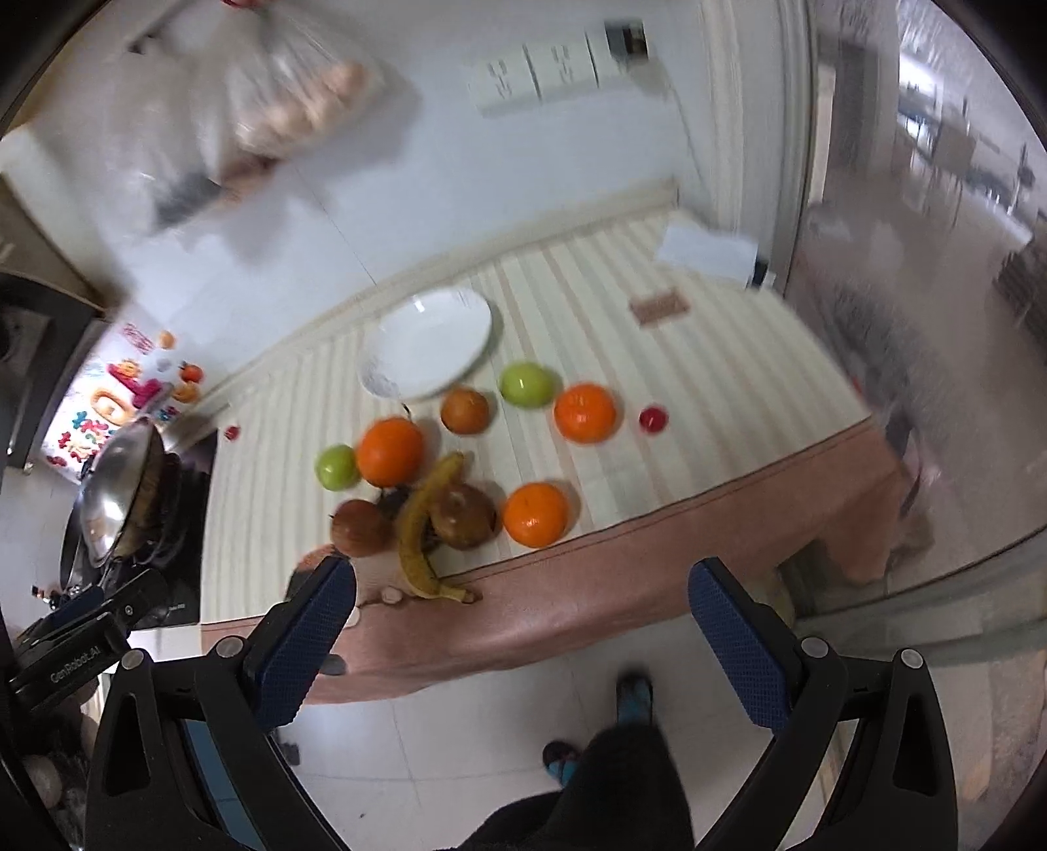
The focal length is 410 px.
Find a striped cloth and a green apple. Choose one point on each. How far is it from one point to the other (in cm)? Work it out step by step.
Striped cloth: pixel (746, 388), depth ≈ 38.7 cm
Green apple: pixel (529, 385), depth ≈ 42.2 cm
Gap in the image plane ≈ 23.6 cm
Depth gap = 42.2 - 38.7 = 3.5 cm
Distance = √(gap in the image plane² + depth gap²) = √(23.6² + 3.5²) = 23.9 cm
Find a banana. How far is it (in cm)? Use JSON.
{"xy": [412, 518], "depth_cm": 38.9}
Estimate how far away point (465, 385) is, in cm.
50.0
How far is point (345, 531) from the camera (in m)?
0.381
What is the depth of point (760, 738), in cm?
72.3
